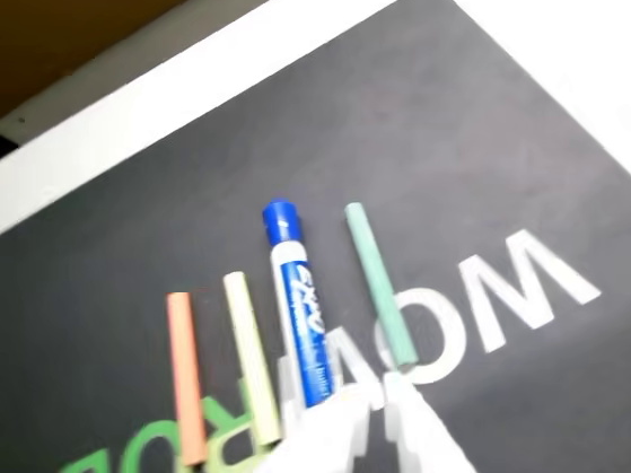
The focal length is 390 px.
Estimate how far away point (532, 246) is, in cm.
17.4
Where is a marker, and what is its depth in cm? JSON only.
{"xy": [298, 309], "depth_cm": 17.4}
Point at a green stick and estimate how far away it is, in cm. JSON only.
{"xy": [378, 283], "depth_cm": 17.8}
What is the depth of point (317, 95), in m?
0.25
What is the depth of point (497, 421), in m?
0.15
